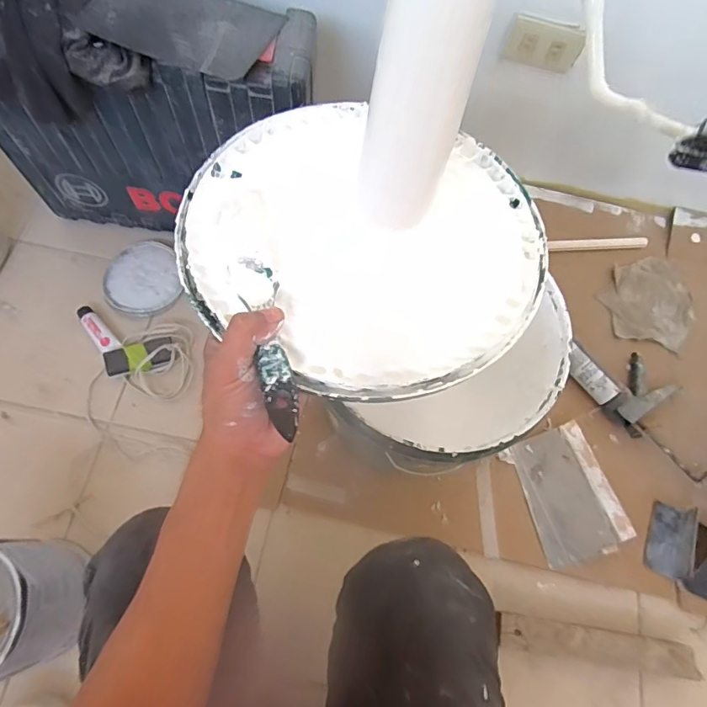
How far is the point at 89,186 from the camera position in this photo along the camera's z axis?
0.829 m

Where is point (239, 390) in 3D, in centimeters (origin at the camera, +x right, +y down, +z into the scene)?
(-7.6, 2.5, 31.4)

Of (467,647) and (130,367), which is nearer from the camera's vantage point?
(467,647)

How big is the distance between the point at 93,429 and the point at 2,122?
0.493 meters

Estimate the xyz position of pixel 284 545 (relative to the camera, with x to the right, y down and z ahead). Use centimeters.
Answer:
(-11.2, 31.5, 76.9)

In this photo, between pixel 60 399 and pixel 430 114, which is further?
pixel 60 399

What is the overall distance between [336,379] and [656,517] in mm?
783

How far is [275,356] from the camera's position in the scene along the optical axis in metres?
0.320

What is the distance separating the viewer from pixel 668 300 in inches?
38.17

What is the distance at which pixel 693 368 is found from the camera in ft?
3.069

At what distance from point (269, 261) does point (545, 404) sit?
35.2 cm

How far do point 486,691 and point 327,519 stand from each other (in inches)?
17.16

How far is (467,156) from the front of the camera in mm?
448

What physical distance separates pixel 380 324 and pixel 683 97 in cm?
83.2

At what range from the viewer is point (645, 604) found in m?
0.779

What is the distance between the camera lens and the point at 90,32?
0.586 meters

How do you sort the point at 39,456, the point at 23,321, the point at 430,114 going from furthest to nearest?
1. the point at 23,321
2. the point at 39,456
3. the point at 430,114

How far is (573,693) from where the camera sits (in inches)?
27.65

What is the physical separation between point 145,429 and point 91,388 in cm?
12.7

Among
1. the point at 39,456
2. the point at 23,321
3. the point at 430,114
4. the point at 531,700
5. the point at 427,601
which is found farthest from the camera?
the point at 23,321

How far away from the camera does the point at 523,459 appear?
0.829 metres

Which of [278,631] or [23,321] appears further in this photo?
[23,321]

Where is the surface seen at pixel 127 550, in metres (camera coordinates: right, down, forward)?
(-0.180, 0.157, 0.374)
